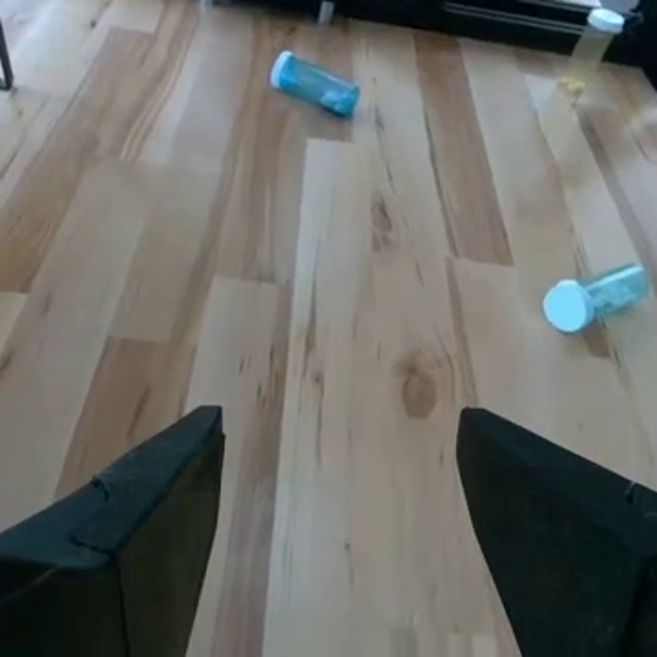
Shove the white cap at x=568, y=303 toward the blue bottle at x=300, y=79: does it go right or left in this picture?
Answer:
left
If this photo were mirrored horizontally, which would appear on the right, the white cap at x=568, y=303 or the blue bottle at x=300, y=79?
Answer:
the blue bottle
